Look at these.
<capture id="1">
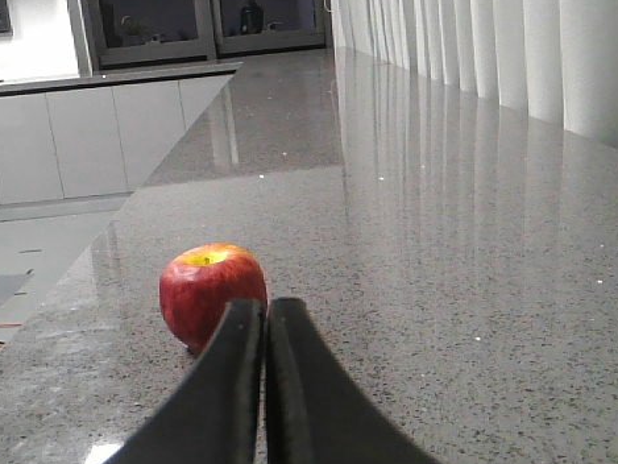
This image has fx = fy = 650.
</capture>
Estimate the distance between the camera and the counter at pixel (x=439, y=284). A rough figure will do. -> 20 inches
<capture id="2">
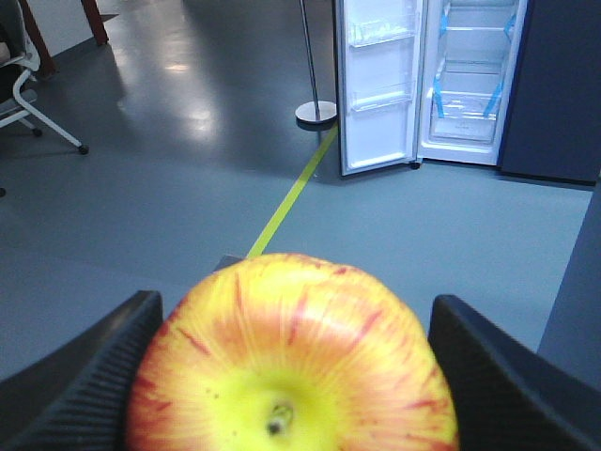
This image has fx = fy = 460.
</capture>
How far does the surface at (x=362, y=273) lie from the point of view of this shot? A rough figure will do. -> 4 inches
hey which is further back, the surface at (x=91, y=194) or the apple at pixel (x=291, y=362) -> the surface at (x=91, y=194)
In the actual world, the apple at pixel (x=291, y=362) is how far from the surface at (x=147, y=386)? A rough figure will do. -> 1 inch
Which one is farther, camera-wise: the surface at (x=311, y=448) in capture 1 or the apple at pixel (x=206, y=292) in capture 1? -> the apple at pixel (x=206, y=292) in capture 1
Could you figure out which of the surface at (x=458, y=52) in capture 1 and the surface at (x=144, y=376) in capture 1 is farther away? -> the surface at (x=458, y=52) in capture 1
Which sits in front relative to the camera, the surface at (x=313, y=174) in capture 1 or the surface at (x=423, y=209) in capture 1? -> the surface at (x=423, y=209) in capture 1
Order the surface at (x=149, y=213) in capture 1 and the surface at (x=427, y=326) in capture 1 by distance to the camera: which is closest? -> the surface at (x=427, y=326) in capture 1
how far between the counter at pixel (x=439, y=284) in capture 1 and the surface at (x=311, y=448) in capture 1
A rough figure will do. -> 18 inches
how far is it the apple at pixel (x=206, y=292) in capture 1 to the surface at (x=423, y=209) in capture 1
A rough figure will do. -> 14 inches
